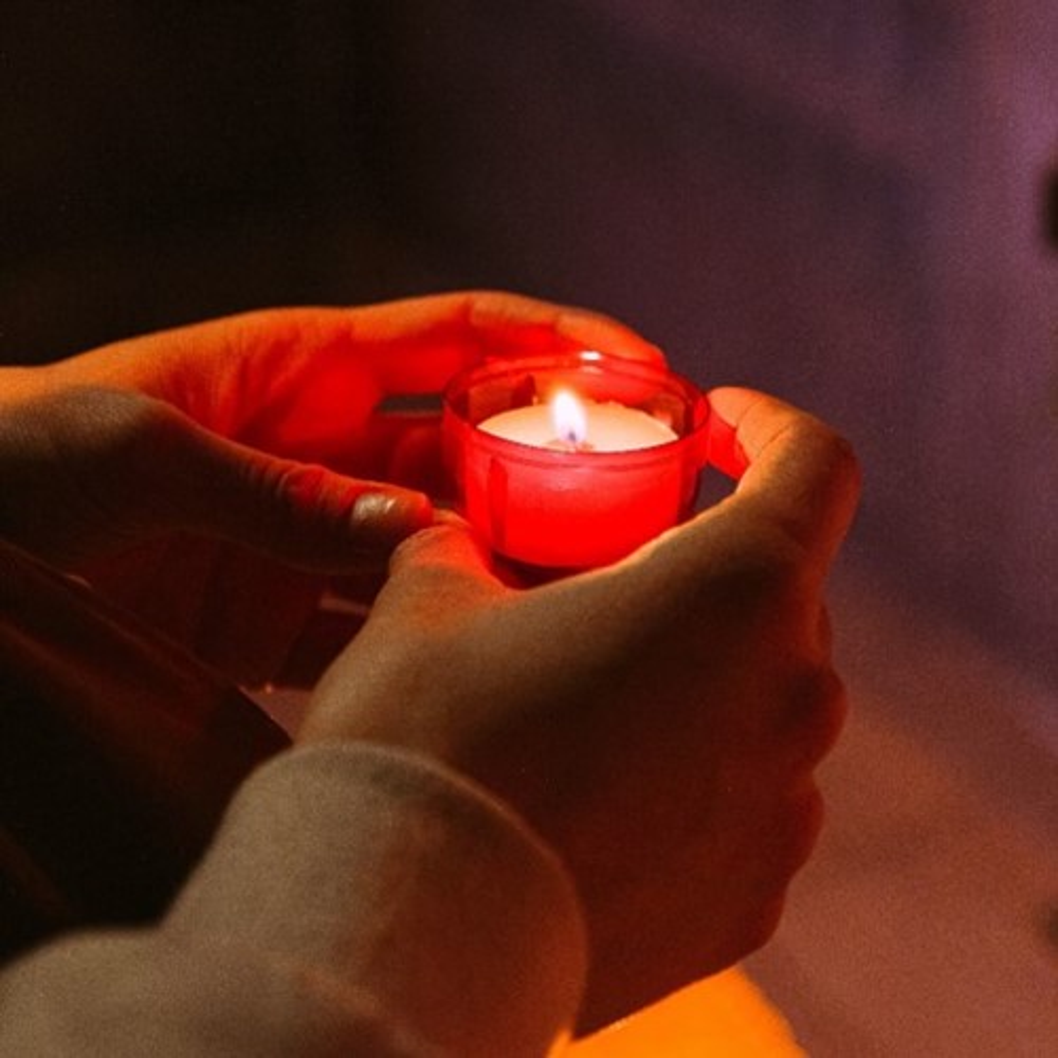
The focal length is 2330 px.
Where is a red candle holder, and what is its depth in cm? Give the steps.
Position in the image: (572, 470)
Edges: (449, 462), (705, 453)
Apparent span = √((705 − 449)² + (462 − 453)²) = 256 px
Real span ≈ 4.9 cm
Distance = focal length × real span ÷ apparent span = 2330 × 4.9 ÷ 256 = 44.6 cm
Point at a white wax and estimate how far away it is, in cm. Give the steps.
Position in the image: (599, 428)
Edges: (479, 424), (673, 432)
Apparent span = √((673 − 479)² + (432 − 424)²) = 194 px
Real span ≈ 4.0 cm
Distance = focal length × real span ÷ apparent span = 2330 × 4.0 ÷ 194 = 48.0 cm
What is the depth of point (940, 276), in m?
0.60
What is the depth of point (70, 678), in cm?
39.2
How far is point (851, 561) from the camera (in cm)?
67.8
